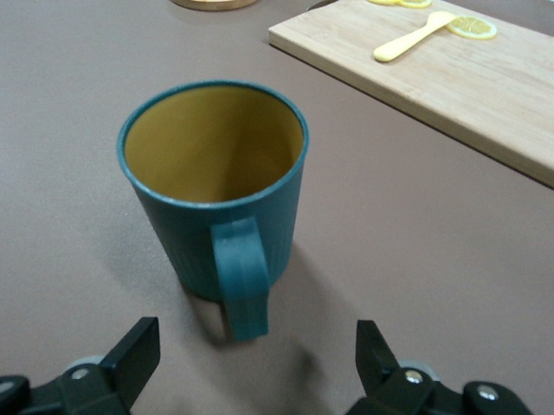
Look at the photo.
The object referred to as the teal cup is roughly 4.6 in long.
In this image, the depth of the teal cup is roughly 8.0 in.
